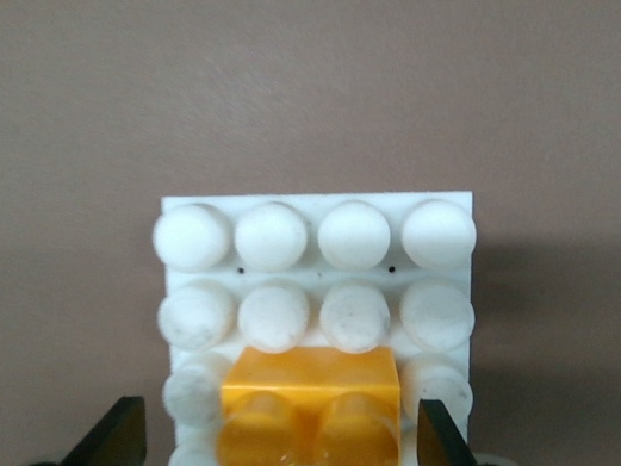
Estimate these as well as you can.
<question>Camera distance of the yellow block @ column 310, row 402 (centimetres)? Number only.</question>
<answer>16.3</answer>
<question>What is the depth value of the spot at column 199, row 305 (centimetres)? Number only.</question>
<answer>18.5</answer>
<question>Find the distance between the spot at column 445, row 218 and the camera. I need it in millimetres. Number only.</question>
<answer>173</answer>
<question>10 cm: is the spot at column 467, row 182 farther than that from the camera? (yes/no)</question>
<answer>yes</answer>
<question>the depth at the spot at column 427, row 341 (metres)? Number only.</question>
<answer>0.178</answer>
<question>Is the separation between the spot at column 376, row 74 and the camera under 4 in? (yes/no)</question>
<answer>no</answer>
